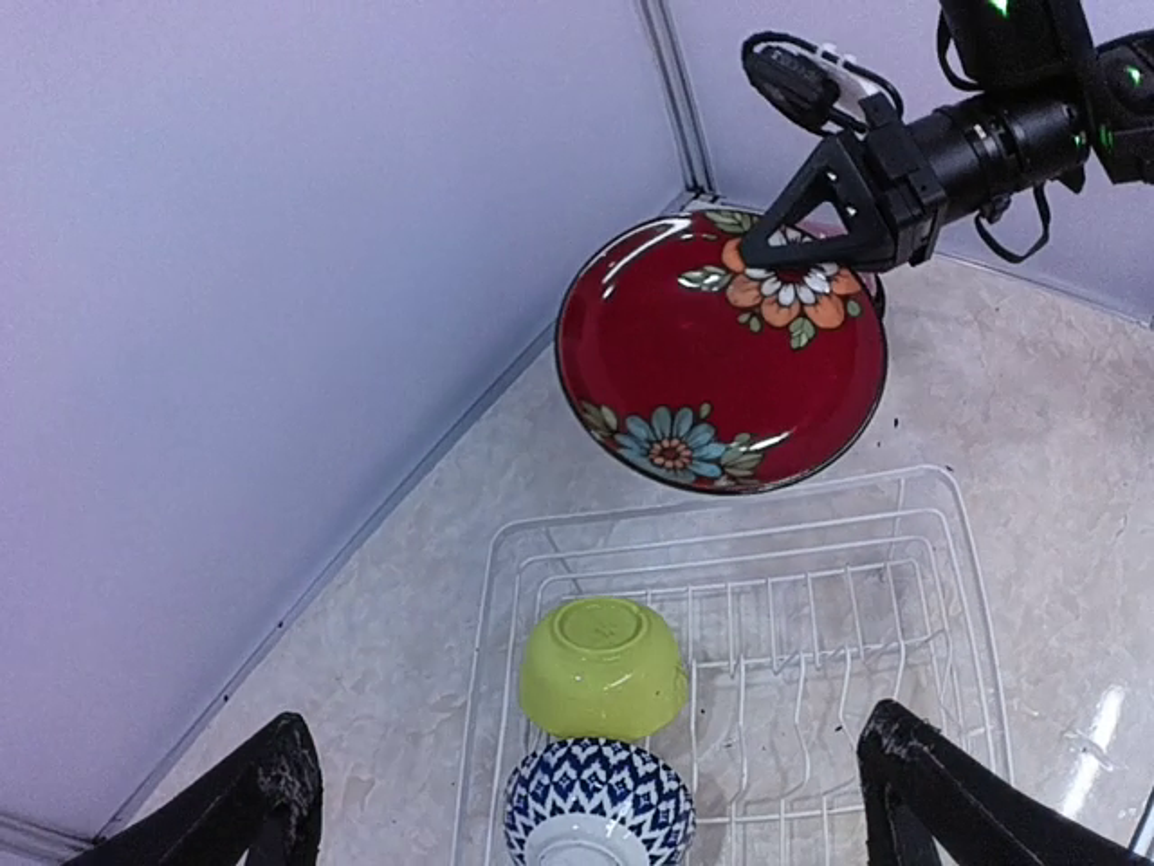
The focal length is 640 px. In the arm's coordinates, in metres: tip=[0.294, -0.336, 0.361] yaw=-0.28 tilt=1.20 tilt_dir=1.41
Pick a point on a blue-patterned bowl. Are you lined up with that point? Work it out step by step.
Blue-patterned bowl: at (590, 801)
Going straight down, the gripper lands at: (749, 848)
Gap right in the picture: about -0.071 m
Gap up in the picture: about 0.027 m
Picture right, in the arm's axes = (cos(yaw), sin(yaw)) = (cos(-0.28), sin(-0.28)) = (0.961, -0.276)
Picture up, in the arm's axes = (-sin(yaw), cos(yaw)) = (0.276, 0.961)
Move = gap right * picture right + gap up * picture up = -0.071 * (0.961, -0.276) + 0.027 * (0.276, 0.961) = (-0.061, 0.046) m
Target = tip + move = (0.294, -0.336) + (-0.061, 0.046) = (0.233, -0.290) m
Length of the move = sqrt((-0.061)^2 + 0.046^2) = 0.076 m
Lined up (within 0.02 m)? 0.076 >= 0.02, so no
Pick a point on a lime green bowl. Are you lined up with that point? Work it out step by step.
Lime green bowl: at (603, 675)
Going straight down, the gripper lands at: (749, 848)
Gap right in the picture: about -0.065 m
Gap up in the picture: about 0.102 m
Picture right, in the arm's axes = (cos(yaw), sin(yaw)) = (cos(-0.28), sin(-0.28)) = (0.961, -0.276)
Picture up, in the arm's axes = (-sin(yaw), cos(yaw)) = (0.276, 0.961)
Move = gap right * picture right + gap up * picture up = -0.065 * (0.961, -0.276) + 0.102 * (0.276, 0.961) = (-0.034, 0.116) m
Target = tip + move = (0.294, -0.336) + (-0.034, 0.116) = (0.260, -0.220) m
Length of the move = sqrt((-0.034)^2 + 0.116^2) = 0.121 m
Lined up (within 0.02 m)? 0.121 >= 0.02, so no
